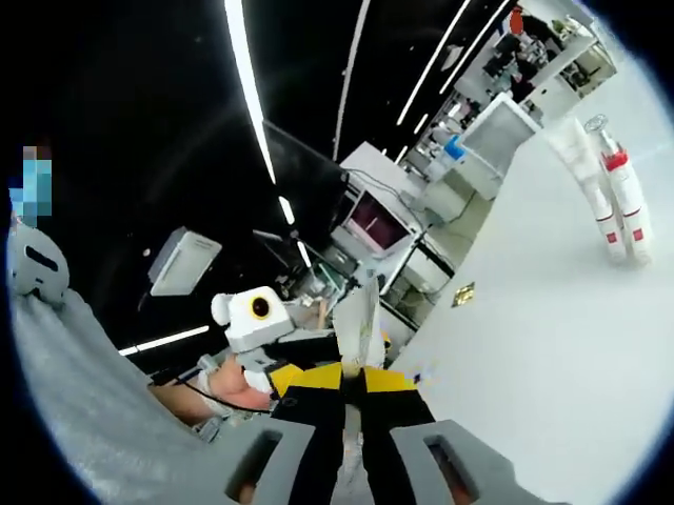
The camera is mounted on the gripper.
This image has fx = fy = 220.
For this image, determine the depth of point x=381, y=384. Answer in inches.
Approx. 3.4 inches.
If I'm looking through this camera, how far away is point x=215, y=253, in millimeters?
Approx. 2479 millimeters.
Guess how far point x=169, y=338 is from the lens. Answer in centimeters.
Approx. 287.2 centimeters.
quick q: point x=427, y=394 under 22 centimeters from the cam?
No.
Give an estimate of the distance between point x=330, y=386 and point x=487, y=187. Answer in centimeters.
Approx. 310.4 centimeters.
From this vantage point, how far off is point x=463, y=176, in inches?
Approx. 98.8 inches.
